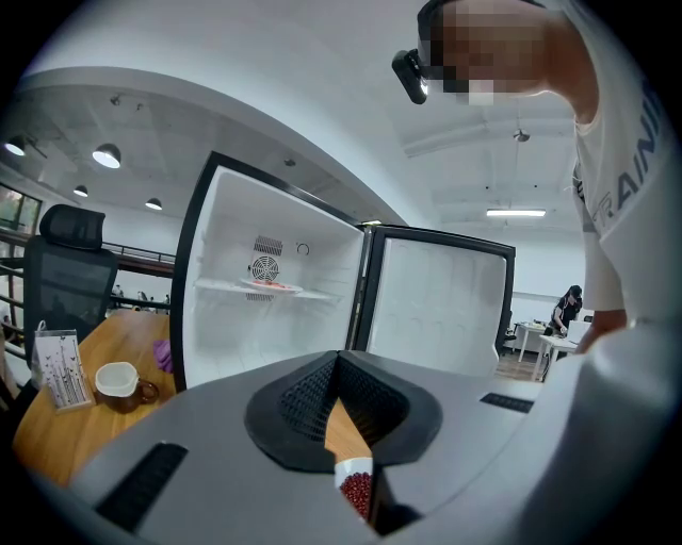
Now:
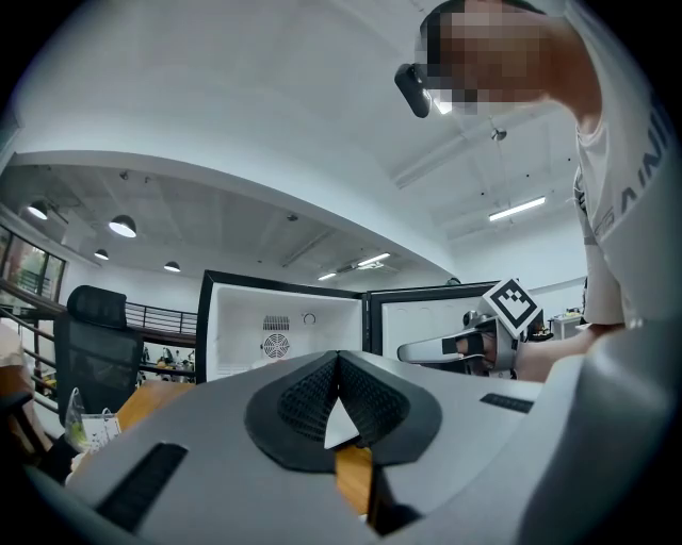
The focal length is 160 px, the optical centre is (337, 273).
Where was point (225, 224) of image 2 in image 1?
hidden
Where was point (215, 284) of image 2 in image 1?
[219, 169]
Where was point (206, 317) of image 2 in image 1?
[201, 202]
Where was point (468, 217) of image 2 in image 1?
[466, 206]
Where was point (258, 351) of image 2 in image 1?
[245, 271]
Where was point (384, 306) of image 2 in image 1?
[387, 240]
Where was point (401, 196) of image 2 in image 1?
[407, 165]
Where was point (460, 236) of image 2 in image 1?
[454, 222]
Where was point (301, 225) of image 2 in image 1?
[297, 172]
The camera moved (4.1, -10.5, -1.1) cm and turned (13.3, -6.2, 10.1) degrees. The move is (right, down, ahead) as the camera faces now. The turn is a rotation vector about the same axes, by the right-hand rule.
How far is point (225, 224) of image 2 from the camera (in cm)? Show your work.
Match in image 1: hidden, so can't triangulate
Depth ~ 292.6 cm
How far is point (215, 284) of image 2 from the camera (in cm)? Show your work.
Match in image 1: (219, 169)
Lens distortion: too large to triangulate
Depth ~ 26.2 cm
